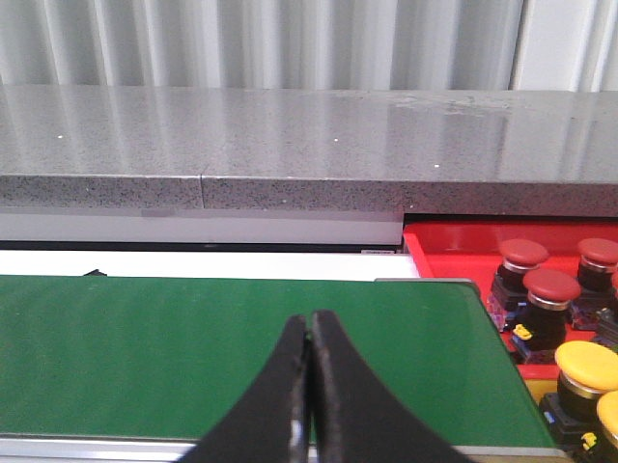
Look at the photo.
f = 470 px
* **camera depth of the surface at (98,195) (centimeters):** 51.8
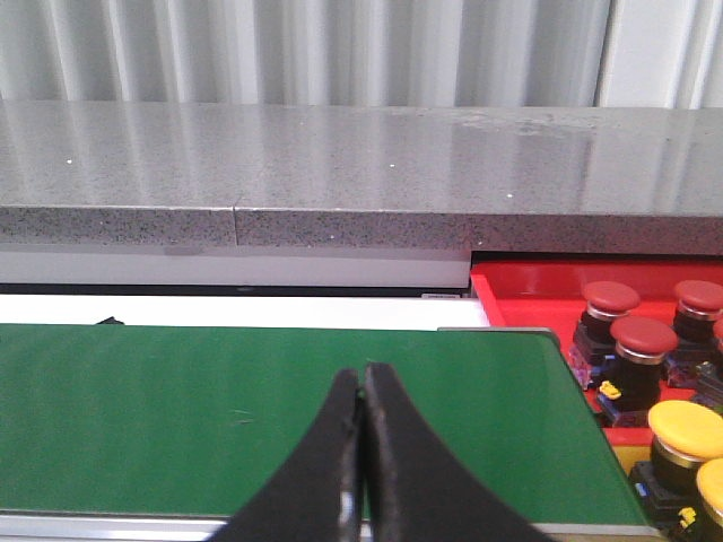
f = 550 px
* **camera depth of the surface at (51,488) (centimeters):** 24.6
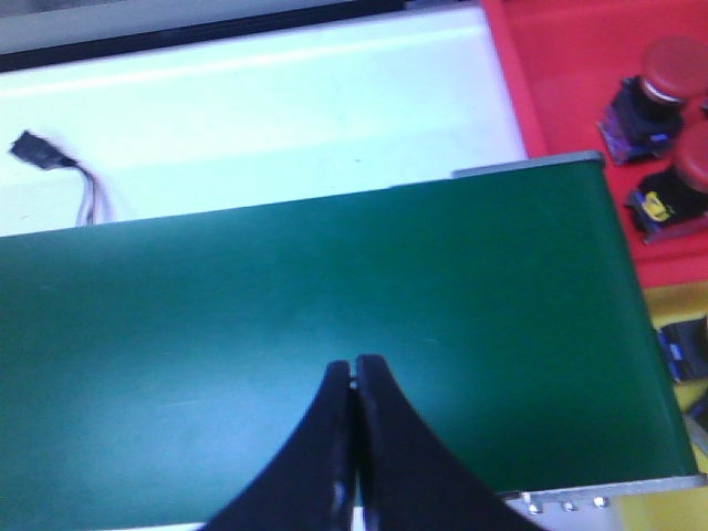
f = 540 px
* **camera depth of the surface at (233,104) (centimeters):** 39.0
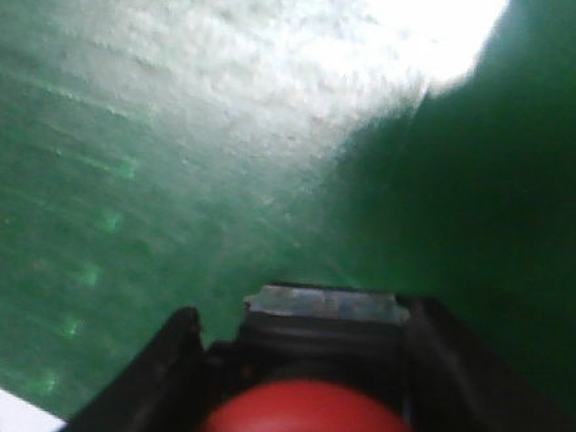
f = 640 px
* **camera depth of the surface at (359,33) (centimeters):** 14.6
